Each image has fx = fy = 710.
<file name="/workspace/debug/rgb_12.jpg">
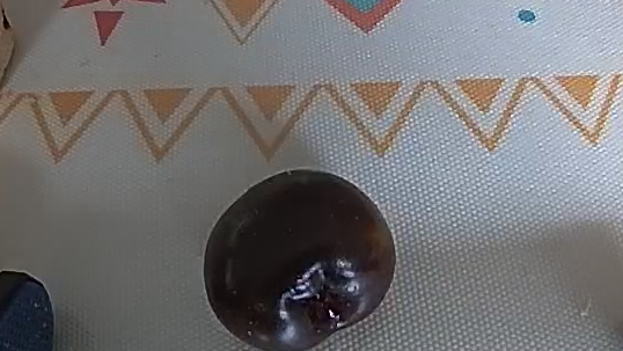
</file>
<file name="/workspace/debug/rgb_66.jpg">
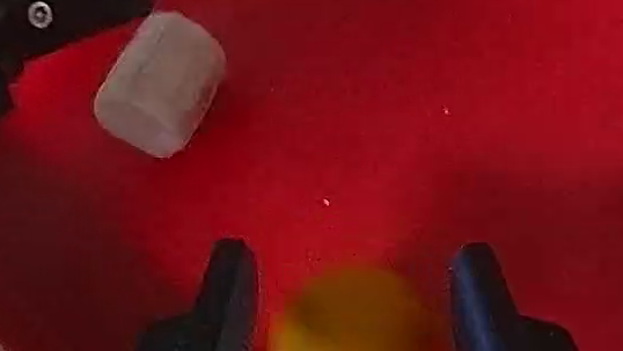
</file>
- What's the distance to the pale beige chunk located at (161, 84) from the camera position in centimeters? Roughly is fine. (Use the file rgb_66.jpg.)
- Roughly 18 centimetres.
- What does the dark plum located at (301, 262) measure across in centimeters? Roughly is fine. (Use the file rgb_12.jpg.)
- 3 centimetres or so.
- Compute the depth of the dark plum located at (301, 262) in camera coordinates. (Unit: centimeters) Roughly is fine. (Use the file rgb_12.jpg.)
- 10 centimetres from the camera.
